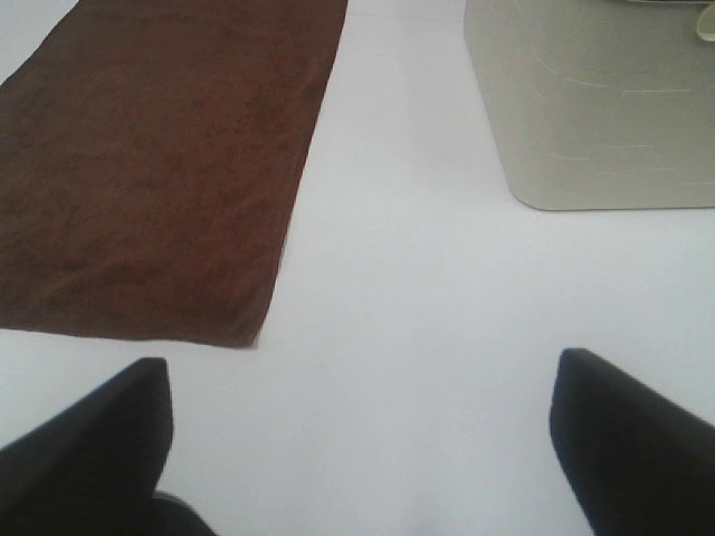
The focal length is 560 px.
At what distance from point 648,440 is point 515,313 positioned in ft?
1.151

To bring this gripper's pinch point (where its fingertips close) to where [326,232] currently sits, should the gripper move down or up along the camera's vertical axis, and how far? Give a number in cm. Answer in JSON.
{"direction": "up", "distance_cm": 4.5}

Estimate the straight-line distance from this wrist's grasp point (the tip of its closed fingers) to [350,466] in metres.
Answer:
0.256

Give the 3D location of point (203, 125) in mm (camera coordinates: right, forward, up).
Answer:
(-151, 550, 121)

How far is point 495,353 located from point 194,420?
213mm

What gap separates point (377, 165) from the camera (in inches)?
20.67

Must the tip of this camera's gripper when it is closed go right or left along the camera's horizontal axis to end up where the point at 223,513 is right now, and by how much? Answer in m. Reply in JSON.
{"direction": "left", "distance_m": 0.080}

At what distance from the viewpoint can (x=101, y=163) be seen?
51.3 cm

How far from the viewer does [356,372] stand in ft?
1.293

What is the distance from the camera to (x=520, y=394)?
15.19 inches

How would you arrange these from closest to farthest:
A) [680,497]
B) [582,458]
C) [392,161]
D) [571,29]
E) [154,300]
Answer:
1. [680,497]
2. [582,458]
3. [571,29]
4. [154,300]
5. [392,161]

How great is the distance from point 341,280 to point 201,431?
15.0 centimetres

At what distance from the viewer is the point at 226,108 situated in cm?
56.7

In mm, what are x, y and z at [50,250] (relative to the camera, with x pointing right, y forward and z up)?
(-244, 449, -1)

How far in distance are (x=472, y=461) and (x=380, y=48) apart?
1.543 feet

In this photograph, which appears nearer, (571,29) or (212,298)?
(571,29)

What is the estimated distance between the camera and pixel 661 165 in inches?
17.48

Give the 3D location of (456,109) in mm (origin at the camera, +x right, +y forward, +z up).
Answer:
(102, 580, 144)

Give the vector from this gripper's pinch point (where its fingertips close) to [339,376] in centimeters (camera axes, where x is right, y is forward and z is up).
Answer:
(-1.3, 27.1, -5.8)

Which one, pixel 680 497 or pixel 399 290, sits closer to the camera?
pixel 680 497

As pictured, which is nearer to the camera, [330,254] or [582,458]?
[582,458]

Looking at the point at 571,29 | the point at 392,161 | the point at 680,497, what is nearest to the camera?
the point at 680,497

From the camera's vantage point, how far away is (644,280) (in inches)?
17.70

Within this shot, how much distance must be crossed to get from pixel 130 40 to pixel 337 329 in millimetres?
440

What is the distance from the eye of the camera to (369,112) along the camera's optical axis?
1.888ft

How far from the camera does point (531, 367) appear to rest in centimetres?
39.9

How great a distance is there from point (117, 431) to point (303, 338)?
0.316 meters
